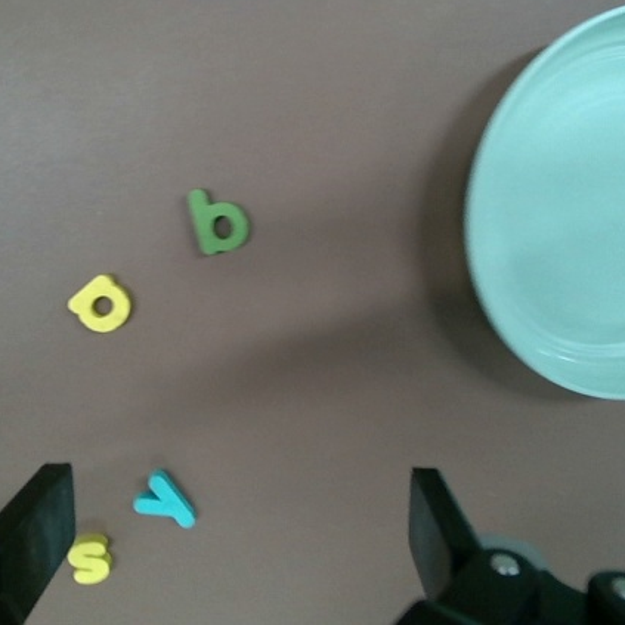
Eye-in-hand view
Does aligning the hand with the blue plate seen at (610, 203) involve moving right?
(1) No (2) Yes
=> 2
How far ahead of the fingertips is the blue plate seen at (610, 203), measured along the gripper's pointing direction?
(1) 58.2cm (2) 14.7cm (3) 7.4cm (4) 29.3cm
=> 2
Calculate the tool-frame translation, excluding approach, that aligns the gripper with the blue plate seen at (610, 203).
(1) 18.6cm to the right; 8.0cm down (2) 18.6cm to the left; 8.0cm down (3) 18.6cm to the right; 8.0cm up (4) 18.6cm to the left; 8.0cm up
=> 3
